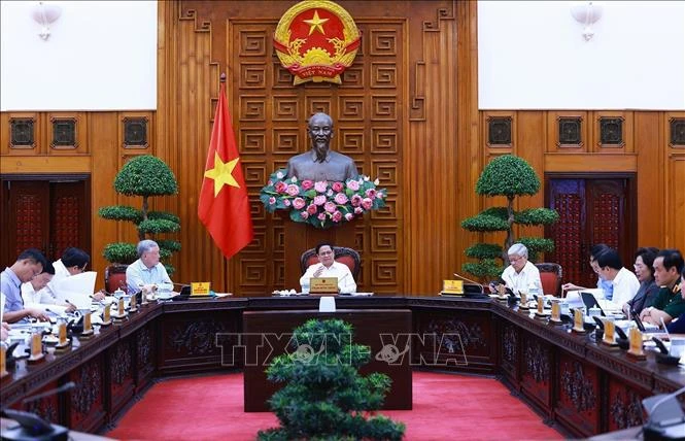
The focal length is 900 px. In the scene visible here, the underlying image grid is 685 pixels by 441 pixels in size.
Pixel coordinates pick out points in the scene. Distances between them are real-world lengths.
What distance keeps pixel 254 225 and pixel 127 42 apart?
7.61 feet

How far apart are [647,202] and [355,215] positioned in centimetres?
320

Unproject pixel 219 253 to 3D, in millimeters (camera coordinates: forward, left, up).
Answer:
(9398, 1273, -348)

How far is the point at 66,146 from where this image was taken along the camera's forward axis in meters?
9.43

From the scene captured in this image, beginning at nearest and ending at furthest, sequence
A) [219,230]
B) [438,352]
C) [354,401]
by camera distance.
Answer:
[354,401], [438,352], [219,230]

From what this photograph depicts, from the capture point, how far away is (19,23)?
9.43 metres

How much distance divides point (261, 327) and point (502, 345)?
7.04 ft

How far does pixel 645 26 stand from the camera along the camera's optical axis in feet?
31.1

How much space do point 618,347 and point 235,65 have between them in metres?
6.19

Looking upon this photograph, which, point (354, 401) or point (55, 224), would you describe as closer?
point (354, 401)

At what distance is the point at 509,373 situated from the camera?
662 centimetres

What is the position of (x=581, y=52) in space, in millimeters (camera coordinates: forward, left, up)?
(9438, -2492, 1756)

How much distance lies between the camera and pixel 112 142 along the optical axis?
9.40m

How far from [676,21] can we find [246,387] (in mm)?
6396

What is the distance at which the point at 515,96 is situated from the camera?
371 inches

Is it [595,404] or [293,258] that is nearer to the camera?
[595,404]

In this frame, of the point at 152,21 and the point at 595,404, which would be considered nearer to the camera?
the point at 595,404

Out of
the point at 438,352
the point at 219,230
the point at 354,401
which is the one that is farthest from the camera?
the point at 219,230

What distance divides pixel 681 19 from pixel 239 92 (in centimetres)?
470

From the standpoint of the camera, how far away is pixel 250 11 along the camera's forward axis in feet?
31.2

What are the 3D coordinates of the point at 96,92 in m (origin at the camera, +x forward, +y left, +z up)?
(9.44, 2.57, 1.34)

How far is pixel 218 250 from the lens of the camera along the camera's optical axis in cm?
940

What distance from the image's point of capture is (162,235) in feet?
30.7
